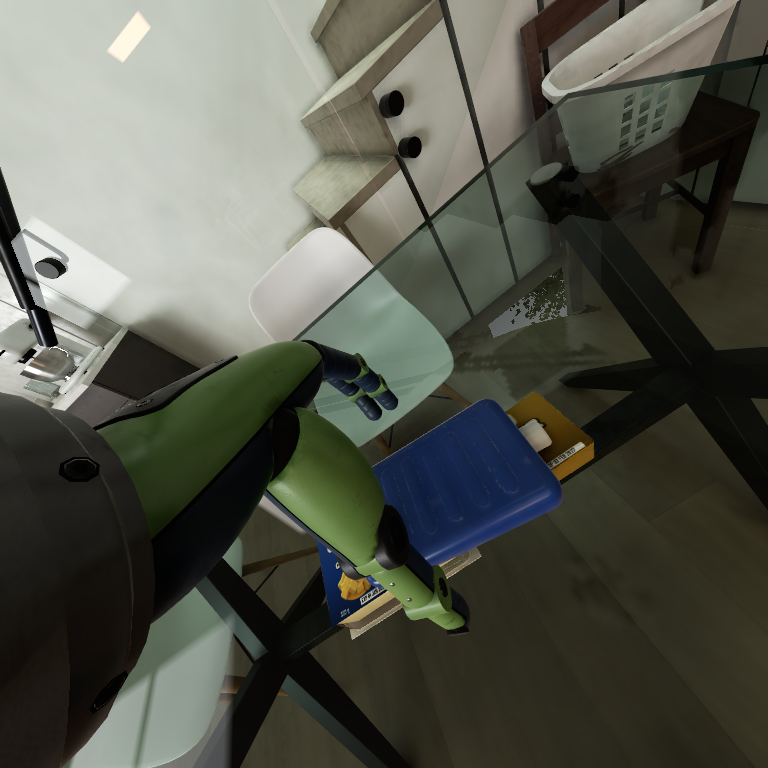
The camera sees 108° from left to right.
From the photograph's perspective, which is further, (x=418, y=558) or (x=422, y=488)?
(x=422, y=488)

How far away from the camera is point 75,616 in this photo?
0.106 ft

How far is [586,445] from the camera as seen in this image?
0.669 feet

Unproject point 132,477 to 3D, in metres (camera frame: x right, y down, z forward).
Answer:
(-0.043, 0.016, 0.046)

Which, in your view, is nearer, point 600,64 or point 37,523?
point 37,523

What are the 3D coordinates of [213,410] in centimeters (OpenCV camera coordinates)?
(-3.9, 0.6, 6.3)

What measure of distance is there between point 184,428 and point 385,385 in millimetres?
161

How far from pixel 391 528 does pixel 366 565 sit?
0.048ft

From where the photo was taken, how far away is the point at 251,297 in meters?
0.861

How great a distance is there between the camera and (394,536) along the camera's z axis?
0.320ft

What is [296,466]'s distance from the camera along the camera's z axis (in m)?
0.075

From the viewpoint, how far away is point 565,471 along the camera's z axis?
0.222 meters

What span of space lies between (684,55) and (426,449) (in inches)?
41.56

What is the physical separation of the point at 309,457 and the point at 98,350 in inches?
93.09

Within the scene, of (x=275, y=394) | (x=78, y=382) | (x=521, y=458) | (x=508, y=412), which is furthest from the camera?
(x=78, y=382)

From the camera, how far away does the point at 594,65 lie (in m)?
0.760

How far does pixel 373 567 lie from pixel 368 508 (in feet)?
0.080

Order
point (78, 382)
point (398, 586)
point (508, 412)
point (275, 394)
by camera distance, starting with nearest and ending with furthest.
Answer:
point (275, 394)
point (398, 586)
point (508, 412)
point (78, 382)

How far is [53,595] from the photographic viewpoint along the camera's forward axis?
29 millimetres

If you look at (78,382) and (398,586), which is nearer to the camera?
(398,586)

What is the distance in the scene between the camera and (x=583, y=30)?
0.847 m

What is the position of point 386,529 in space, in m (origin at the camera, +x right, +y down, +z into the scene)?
(0.001, 0.051, 0.096)

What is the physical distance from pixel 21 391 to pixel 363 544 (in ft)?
9.807
